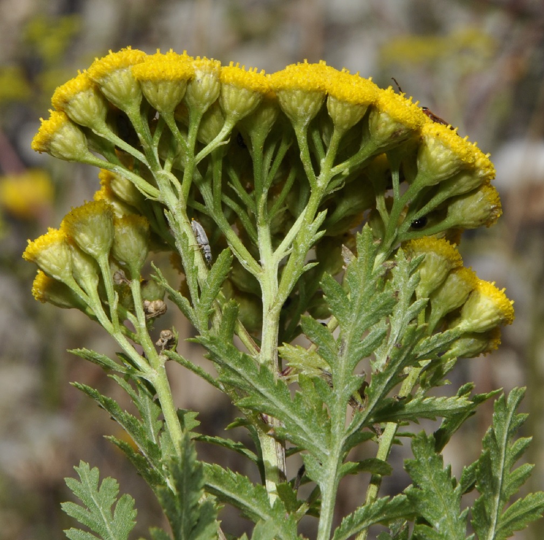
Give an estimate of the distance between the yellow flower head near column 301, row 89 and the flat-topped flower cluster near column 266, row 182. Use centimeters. 1.0 centimeters
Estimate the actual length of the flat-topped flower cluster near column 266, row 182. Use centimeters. 5.1 centimeters
